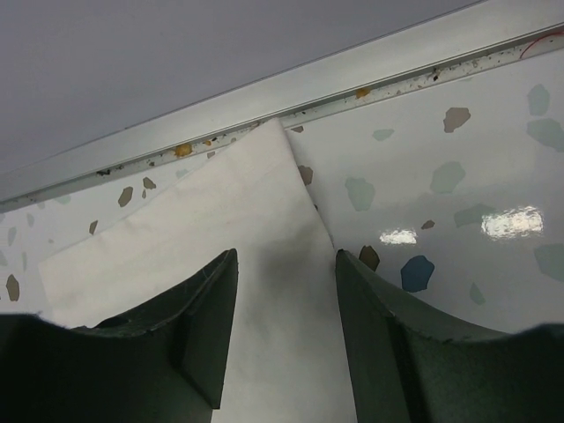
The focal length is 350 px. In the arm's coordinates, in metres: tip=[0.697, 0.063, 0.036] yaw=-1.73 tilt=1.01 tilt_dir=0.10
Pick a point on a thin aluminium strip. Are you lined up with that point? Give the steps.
Thin aluminium strip: pixel (494, 22)
Spot straight below the gripper: (297, 257)
Gap right in the picture ~ 0.085 m
Gap up in the picture ~ 0.091 m
Picture right, in the arm's axes = (cos(yaw), sin(yaw)) = (cos(-1.73), sin(-1.73)) = (-0.159, -0.987)
Picture up, in the arm's axes = (-sin(yaw), cos(yaw)) = (0.987, -0.159)
Move = gap right * picture right + gap up * picture up = 0.085 * (-0.159, -0.987) + 0.091 * (0.987, -0.159) = (0.076, -0.098) m
Goal = tip + move = (0.697, 0.063) + (0.076, -0.098) = (0.773, -0.035) m
Distance to move = sqrt(0.076**2 + (-0.098)**2) = 0.124 m
Lined up (within 0.02 m)? 0.124 >= 0.02, so no
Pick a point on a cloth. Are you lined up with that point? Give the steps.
Cloth: pixel (245, 202)
Spot straight below the gripper: (297, 257)
Gap right in the picture ~ -0.026 m
Gap up in the picture ~ 0.026 m
Picture right, in the arm's axes = (cos(yaw), sin(yaw)) = (cos(-1.73), sin(-1.73)) = (-0.159, -0.987)
Picture up, in the arm's axes = (-sin(yaw), cos(yaw)) = (0.987, -0.159)
Move = gap right * picture right + gap up * picture up = -0.026 * (-0.159, -0.987) + 0.026 * (0.987, -0.159) = (0.030, 0.022) m
Goal = tip + move = (0.697, 0.063) + (0.030, 0.022) = (0.727, 0.085) m
Distance to move = sqrt(0.030**2 + 0.022**2) = 0.037 m
Lined up (within 0.02 m)? 0.037 >= 0.02, so no
